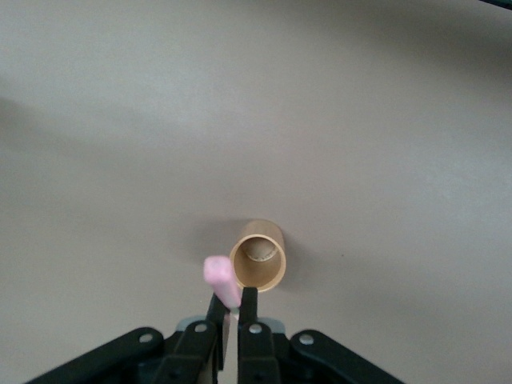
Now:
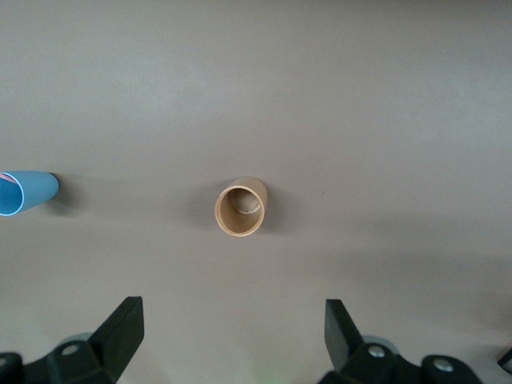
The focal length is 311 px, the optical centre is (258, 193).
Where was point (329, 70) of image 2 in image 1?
[378, 128]
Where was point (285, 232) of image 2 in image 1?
[293, 289]
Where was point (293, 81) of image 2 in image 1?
[338, 131]
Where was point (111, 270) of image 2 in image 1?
[87, 290]
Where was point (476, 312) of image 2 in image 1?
out of view
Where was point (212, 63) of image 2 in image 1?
[256, 93]
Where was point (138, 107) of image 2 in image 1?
[163, 120]
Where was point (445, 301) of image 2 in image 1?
out of view
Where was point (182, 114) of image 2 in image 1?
[211, 138]
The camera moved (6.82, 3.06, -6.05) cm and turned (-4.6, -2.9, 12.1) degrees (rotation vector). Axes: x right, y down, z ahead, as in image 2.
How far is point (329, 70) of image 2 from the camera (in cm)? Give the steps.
In image 1: (378, 128)
Lens distortion: small
Without the rotation = (378, 128) rotated by (4.6, 2.9, -12.1) degrees = (380, 73)
Disparity in x = 380 - 329 = 51 px
Pixels from centre = 380 - 258 = 122 px
Depth = (focal length * move right - pixels from centre * move ahead) / disparity = (311 * 6.82 - 122 * (-6.05)) / 51 = (2121.02 - (-738.1)) / 51 = 2859.12 / 51 = 56.1 cm
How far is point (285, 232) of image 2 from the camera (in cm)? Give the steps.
In image 1: (293, 289)
Lens distortion: small
Without the rotation = (293, 289) rotated by (4.6, 2.9, -12.1) degrees = (325, 252)
Disparity in x = 325 - 285 = 40 px
Pixels from centre = 325 - 258 = 67 px
Depth = (focal length * move right - pixels from centre * move ahead) / disparity = (311 * 6.82 - 67 * (-6.05)) / 40 = (2121.02 - (-405.35)) / 40 = 2526.37 / 40 = 63.2 cm
